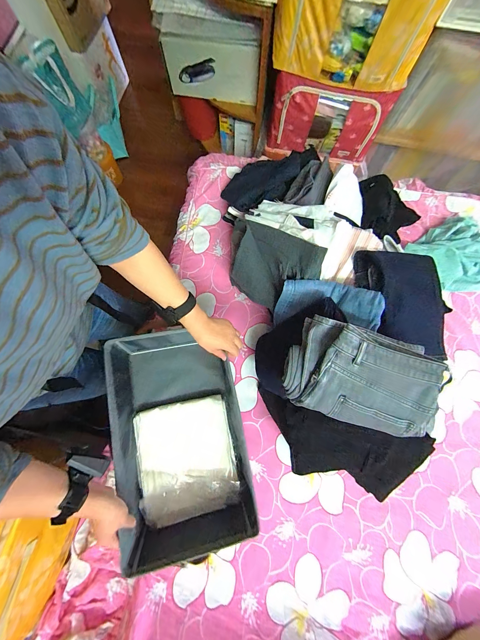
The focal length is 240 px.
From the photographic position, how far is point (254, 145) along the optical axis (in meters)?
1.32

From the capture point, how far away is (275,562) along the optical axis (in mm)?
644

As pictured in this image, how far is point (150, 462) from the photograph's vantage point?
63.7 centimetres

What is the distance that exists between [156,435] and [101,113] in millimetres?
1846

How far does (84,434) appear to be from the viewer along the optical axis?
0.82 meters

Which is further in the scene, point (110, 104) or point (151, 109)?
point (151, 109)

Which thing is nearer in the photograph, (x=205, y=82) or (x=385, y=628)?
(x=385, y=628)

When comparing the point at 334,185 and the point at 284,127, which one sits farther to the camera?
the point at 284,127

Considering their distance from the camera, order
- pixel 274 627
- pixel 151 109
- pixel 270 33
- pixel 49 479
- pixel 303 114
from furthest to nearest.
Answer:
1. pixel 151 109
2. pixel 303 114
3. pixel 270 33
4. pixel 274 627
5. pixel 49 479

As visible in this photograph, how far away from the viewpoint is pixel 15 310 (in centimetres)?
22.5

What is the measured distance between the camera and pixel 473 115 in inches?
39.97

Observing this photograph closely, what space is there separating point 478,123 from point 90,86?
1.99m

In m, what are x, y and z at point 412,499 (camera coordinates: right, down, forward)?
(0.483, 0.501, 0.671)

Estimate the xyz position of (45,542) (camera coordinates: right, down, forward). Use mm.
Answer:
(-468, 536, 577)

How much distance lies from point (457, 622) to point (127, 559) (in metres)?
0.82

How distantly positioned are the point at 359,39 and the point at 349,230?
728mm

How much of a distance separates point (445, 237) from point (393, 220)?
16.8 cm

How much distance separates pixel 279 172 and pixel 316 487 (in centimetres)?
96.3

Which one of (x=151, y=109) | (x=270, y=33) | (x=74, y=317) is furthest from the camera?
(x=151, y=109)

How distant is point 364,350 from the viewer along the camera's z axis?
446 millimetres

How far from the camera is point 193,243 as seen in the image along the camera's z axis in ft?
2.83

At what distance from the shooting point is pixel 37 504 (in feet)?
1.17

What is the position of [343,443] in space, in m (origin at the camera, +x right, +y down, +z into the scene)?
(0.224, 0.269, 0.522)
